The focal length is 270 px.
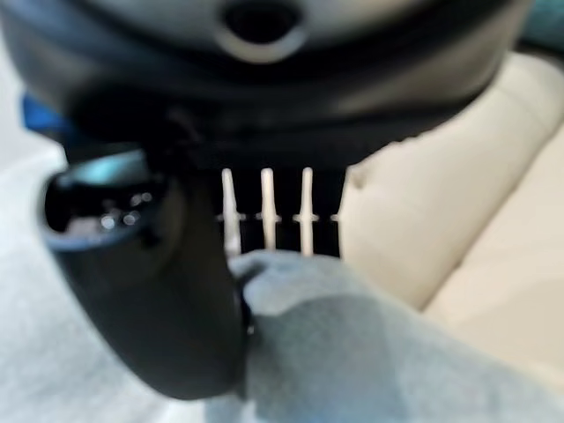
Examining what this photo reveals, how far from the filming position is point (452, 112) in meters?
0.064

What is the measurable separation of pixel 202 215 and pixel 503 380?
14.7 centimetres

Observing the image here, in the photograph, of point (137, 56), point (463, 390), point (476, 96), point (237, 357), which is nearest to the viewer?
point (137, 56)

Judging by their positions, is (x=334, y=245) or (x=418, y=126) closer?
(x=418, y=126)

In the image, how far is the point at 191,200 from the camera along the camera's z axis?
0.065 m

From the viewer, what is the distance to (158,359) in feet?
0.233

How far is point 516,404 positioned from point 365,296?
0.248 ft

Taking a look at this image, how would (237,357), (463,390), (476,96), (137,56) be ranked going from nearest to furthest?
1. (137,56)
2. (476,96)
3. (237,357)
4. (463,390)

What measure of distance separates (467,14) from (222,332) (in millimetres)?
91

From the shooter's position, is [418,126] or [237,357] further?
[237,357]

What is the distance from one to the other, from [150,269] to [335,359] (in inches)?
3.36

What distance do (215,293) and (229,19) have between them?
6.2cm

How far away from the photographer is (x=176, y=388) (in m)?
0.079

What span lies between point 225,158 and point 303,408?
9.7 centimetres

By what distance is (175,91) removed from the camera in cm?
4.6

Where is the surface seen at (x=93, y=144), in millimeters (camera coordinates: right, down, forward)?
(-41, -17, 59)

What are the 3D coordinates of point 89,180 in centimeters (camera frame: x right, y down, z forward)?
(-4.5, -0.9, 6.3)

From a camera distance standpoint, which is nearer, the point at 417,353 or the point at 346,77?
the point at 346,77

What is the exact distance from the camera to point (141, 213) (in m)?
0.056

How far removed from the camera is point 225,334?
0.264 feet

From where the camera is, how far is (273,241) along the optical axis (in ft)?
0.479

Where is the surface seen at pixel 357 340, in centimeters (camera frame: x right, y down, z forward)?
(3.2, 5.1, 11.2)

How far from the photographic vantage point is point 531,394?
115 millimetres
